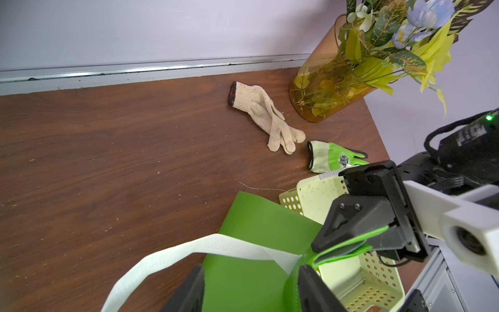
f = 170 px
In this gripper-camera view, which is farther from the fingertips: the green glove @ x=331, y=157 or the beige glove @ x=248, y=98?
green glove
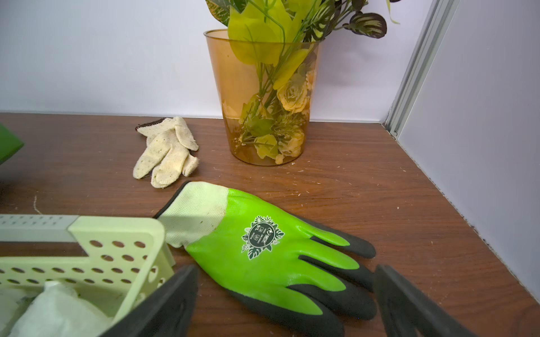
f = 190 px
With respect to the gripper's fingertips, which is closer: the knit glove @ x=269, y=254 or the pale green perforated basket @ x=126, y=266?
knit glove
